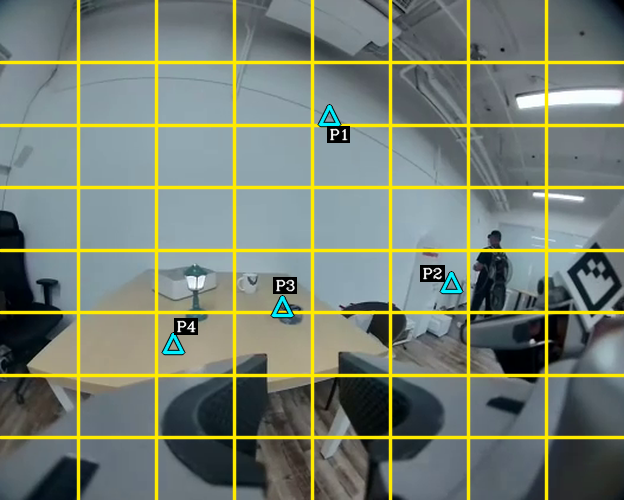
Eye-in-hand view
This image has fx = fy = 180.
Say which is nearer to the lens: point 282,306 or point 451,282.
Point 282,306.
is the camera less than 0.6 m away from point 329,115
No.
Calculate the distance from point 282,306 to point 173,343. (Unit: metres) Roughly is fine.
0.4 m.
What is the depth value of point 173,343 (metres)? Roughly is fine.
0.4 m.
